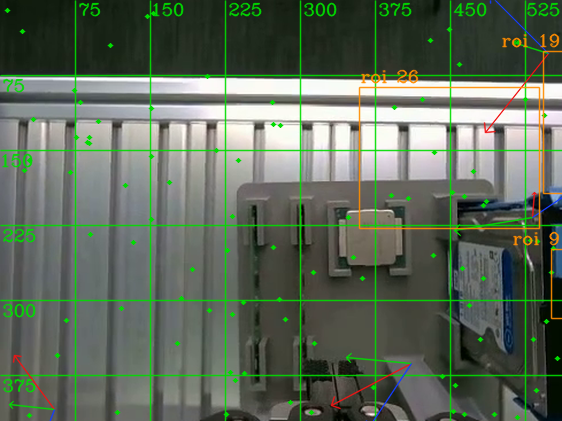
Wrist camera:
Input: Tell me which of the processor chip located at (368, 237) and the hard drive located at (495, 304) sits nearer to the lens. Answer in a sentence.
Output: The nearer to the camera, of the processor chip located at (368, 237) and the hard drive located at (495, 304), is the hard drive.
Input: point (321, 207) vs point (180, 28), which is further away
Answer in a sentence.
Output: Of point (321, 207) and point (180, 28), the one farther from the camera is point (180, 28).
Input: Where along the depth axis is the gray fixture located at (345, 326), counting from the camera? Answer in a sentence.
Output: The gray fixture located at (345, 326) lies at roughly 36.1 cm from the camera.
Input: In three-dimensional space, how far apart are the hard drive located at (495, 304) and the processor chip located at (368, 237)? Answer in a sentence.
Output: Going straight from the hard drive located at (495, 304) to the processor chip located at (368, 237) covers 11.1 cm.
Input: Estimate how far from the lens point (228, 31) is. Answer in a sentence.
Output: The depth of point (228, 31) is 124.1 cm.
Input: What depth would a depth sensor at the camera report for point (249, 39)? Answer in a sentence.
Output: From the lens, point (249, 39) is about 123.7 cm away.
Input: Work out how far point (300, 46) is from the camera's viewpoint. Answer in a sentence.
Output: In camera coordinates, point (300, 46) has a depth of 122.9 cm.
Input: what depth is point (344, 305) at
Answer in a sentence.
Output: The camera is separated from point (344, 305) by 36.1 cm.
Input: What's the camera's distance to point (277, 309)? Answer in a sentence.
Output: Seen from the camera, point (277, 309) lies at a depth of 36.5 cm.
